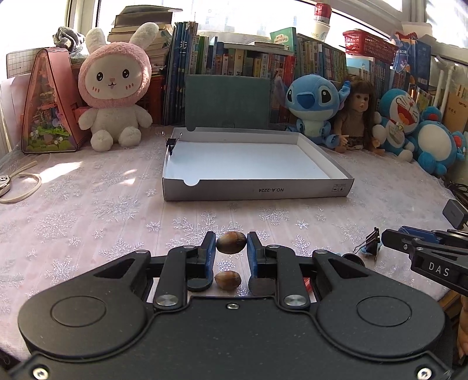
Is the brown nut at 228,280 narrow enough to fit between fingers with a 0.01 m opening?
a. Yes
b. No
b.
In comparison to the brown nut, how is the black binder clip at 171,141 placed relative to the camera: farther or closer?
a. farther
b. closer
a.
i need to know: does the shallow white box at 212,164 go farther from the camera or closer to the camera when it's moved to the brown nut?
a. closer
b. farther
a.
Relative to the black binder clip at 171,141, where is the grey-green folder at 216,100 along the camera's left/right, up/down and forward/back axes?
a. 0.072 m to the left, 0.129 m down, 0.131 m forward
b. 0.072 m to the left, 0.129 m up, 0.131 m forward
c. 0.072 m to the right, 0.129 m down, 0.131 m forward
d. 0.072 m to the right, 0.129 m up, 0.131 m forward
d.
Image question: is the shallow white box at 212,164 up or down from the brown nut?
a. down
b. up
b.
